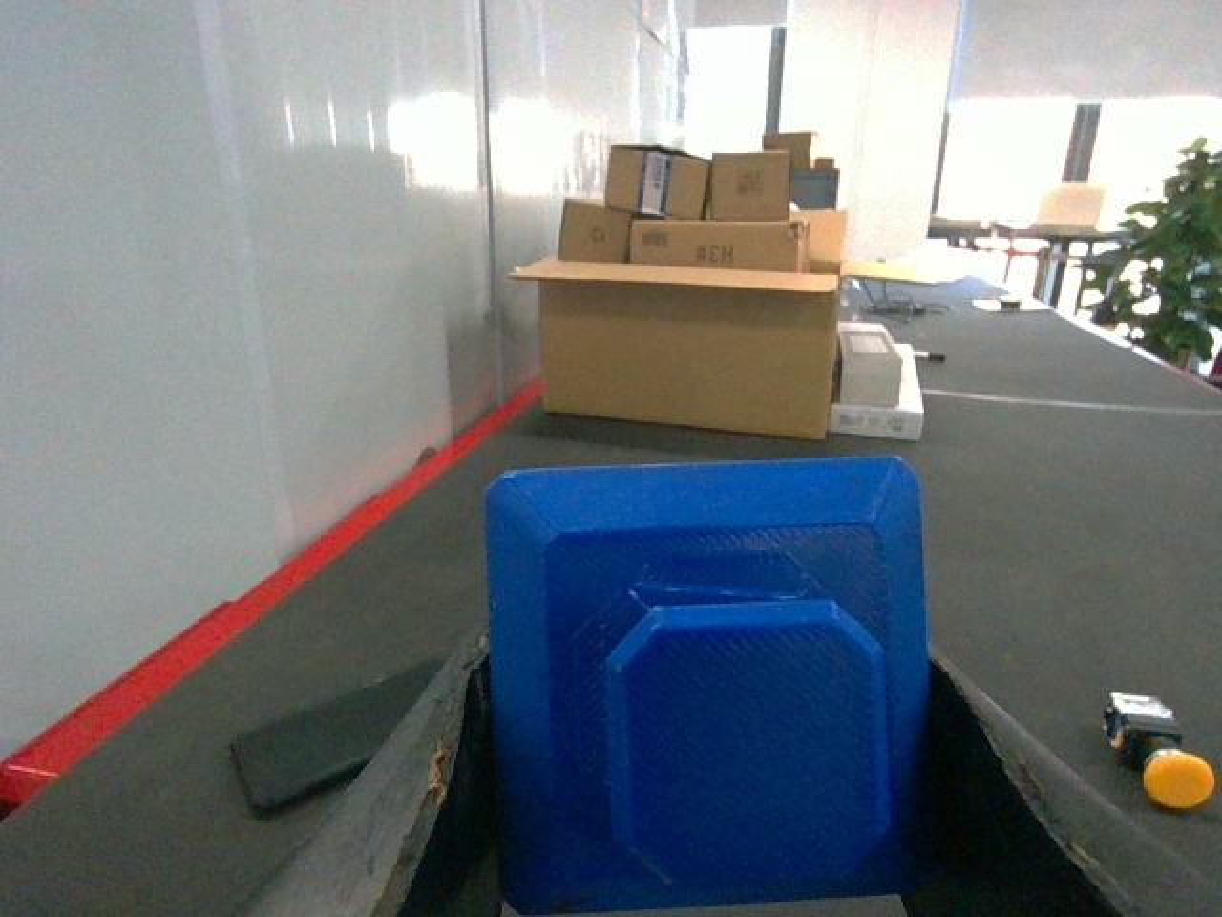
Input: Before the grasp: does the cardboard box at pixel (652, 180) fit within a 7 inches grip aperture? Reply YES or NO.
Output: YES
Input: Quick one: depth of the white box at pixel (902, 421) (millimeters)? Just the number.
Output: 1210
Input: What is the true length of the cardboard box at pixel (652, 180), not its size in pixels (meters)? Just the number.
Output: 0.155
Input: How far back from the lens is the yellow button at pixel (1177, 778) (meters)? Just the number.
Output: 0.489
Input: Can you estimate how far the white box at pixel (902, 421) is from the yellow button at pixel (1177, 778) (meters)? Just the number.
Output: 0.776
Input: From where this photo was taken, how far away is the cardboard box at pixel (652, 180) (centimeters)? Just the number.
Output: 120.1
